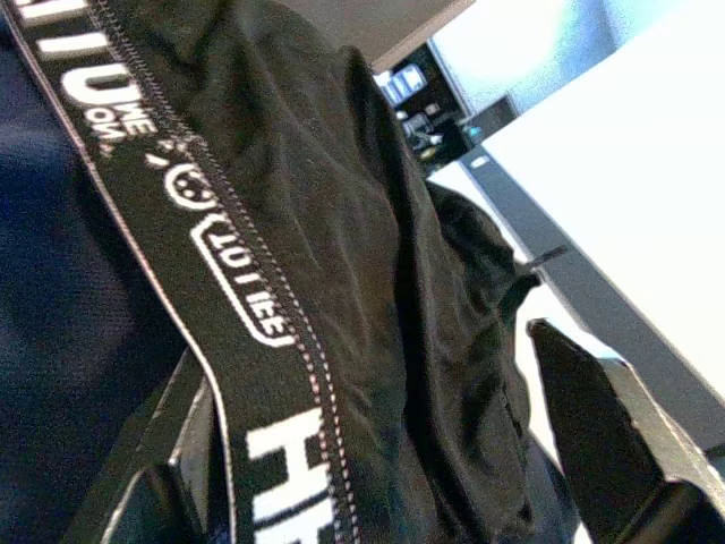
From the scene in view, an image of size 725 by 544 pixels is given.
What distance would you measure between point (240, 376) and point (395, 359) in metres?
0.05

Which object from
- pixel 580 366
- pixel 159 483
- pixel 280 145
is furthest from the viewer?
pixel 280 145

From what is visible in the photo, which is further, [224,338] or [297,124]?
[297,124]

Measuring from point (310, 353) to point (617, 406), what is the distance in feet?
0.18

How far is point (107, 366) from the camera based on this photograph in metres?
0.09

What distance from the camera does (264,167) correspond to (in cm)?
11.7

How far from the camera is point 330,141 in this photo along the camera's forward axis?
160 mm

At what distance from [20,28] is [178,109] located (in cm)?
4.1

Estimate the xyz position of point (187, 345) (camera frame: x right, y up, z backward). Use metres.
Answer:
(-0.032, -0.013, -0.083)

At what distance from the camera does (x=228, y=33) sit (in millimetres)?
150

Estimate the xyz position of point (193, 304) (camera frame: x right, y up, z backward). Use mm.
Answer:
(-31, -6, -83)

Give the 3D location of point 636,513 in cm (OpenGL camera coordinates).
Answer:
(4.1, -3.7, -7.0)

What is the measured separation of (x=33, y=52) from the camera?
0.356ft

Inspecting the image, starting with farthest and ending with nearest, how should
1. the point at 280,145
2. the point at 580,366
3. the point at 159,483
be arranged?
1. the point at 280,145
2. the point at 580,366
3. the point at 159,483

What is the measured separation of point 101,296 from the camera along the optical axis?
92 millimetres

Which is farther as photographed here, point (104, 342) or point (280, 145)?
point (280, 145)

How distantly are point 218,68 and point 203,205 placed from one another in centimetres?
6.1

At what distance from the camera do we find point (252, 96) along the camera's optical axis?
5.39 inches

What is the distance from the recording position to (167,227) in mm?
90

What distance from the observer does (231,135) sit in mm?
119

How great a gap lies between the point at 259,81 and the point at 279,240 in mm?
71

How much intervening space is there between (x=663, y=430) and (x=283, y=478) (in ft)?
0.21
